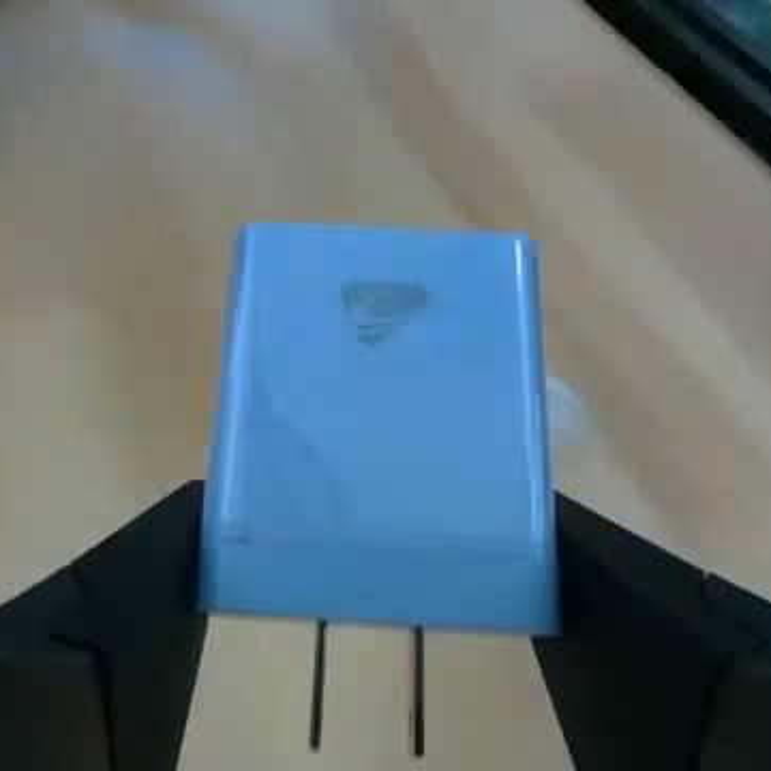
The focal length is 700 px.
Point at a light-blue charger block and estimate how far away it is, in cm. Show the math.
Location: (380, 407)
Edge pixels: (376, 621), (393, 228)
Apparent size = √((393 - 376)² + (621 - 228)²) = 393 px
True size ≈ 5.3 cm
Distance = focal length · true size / apparent size = 700 · 5.3 / 393 = 9.4 cm
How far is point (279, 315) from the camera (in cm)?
9.4
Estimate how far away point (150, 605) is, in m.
0.072
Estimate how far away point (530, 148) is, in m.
0.243
